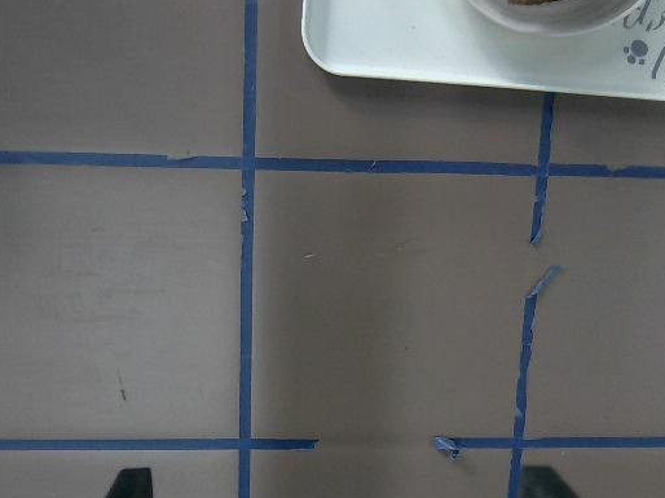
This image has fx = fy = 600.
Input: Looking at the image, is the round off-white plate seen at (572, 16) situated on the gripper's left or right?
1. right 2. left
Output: 1
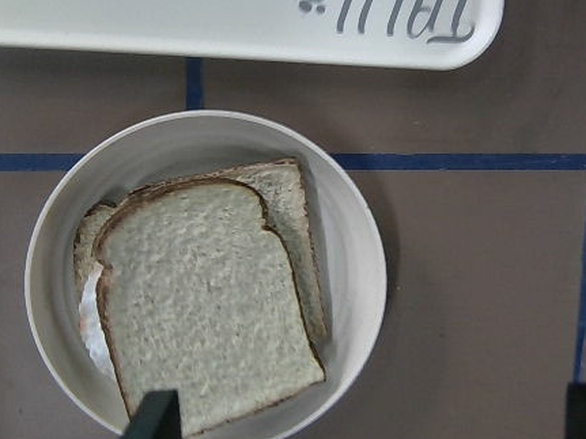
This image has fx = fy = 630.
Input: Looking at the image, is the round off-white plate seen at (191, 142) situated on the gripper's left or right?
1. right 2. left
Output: 2
